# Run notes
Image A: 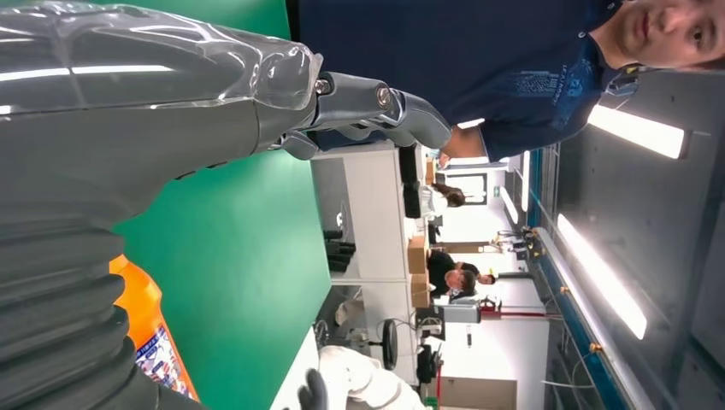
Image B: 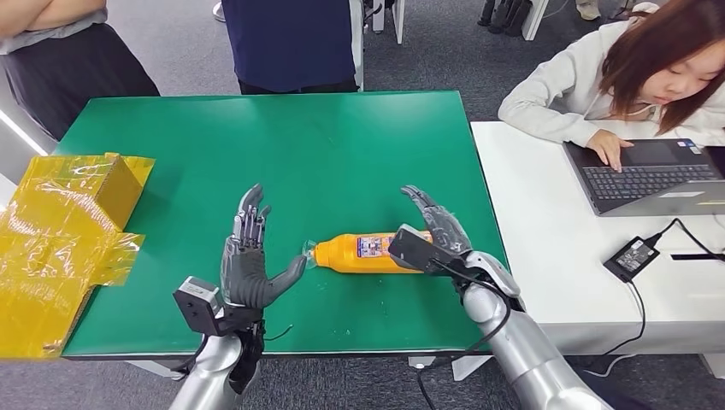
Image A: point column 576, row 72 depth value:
67.4 cm
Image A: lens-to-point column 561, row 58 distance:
66.3 cm
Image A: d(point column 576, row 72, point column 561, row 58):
4.2 cm
